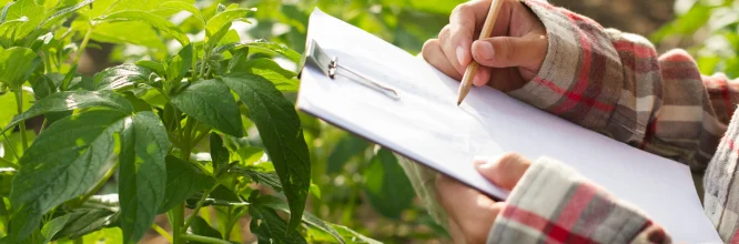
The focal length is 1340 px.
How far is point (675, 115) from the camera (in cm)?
138.3
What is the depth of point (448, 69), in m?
1.317
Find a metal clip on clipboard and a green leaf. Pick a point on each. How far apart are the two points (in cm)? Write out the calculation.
Metal clip on clipboard: pixel (335, 67), depth ~ 112.3 cm
Green leaf: pixel (277, 136), depth ~ 107.9 cm
Gap across the image ~ 7.4 cm
Depth gap = 112.3 - 107.9 = 4.4 cm
Straight-line distance = sqrt(gap across the image**2 + depth gap**2) = sqrt(7.4**2 + 4.4**2) = 8.6 cm
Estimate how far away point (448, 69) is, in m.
1.317
